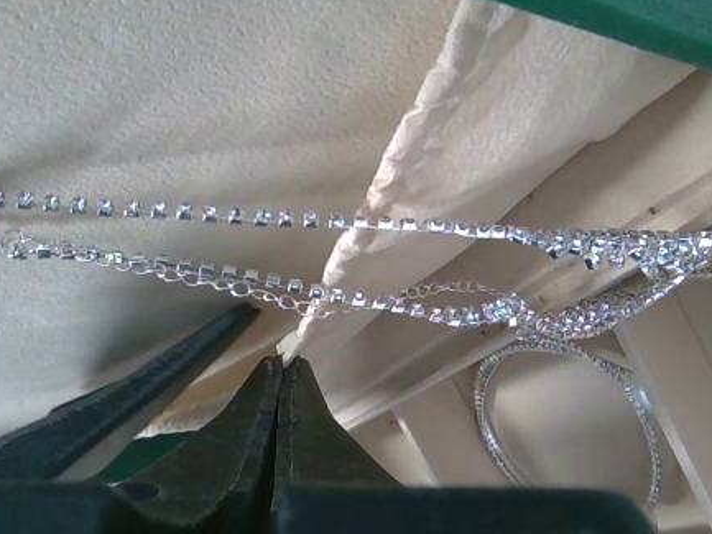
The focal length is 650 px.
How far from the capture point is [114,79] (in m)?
0.081

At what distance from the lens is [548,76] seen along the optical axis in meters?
0.099

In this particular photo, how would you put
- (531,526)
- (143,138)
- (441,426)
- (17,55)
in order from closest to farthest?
(531,526), (17,55), (143,138), (441,426)

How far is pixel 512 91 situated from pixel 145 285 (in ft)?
0.285

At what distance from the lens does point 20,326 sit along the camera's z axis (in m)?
0.142

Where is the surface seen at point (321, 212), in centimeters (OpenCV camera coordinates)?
(-0.7, -1.1, 13.0)

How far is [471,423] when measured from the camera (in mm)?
242

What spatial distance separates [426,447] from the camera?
23.1cm

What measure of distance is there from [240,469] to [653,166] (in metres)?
0.094

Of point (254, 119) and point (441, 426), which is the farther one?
point (441, 426)

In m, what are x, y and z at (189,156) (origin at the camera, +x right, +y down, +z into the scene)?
(-0.026, -0.017, 0.100)

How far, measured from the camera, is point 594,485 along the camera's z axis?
0.214 m

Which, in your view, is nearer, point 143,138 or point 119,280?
point 143,138

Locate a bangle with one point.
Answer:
[485,405]

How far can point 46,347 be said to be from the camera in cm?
15.8

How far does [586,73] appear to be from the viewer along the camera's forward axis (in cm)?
10.0

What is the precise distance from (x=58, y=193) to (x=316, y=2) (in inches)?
2.03

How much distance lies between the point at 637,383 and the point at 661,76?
0.359ft
